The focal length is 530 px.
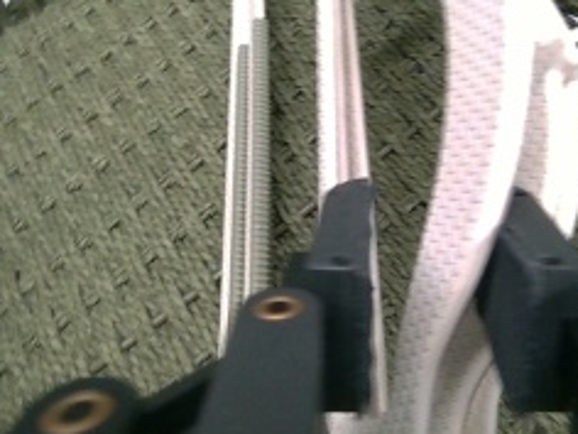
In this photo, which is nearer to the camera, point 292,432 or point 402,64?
point 292,432

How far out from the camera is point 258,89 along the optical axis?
0.726 ft

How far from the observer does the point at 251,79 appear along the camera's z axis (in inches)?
8.76

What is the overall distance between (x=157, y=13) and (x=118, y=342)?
0.489 ft

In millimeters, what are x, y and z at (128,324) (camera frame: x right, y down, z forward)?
(-56, 38, 203)

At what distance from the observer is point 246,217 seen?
0.659 feet

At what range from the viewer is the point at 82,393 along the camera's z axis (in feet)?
0.219

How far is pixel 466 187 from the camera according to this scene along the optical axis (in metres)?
0.082

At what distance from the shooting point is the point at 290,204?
0.204 meters

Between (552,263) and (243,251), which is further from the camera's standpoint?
(243,251)

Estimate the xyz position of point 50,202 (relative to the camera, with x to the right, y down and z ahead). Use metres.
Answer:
(-0.095, -0.006, 0.232)

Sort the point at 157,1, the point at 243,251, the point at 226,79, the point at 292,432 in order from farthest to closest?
the point at 157,1, the point at 226,79, the point at 243,251, the point at 292,432

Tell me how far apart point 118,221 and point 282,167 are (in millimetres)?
67

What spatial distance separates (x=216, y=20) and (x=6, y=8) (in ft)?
0.358

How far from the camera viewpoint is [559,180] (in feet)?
0.294

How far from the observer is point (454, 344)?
0.292 feet

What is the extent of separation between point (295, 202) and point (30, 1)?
17.9cm
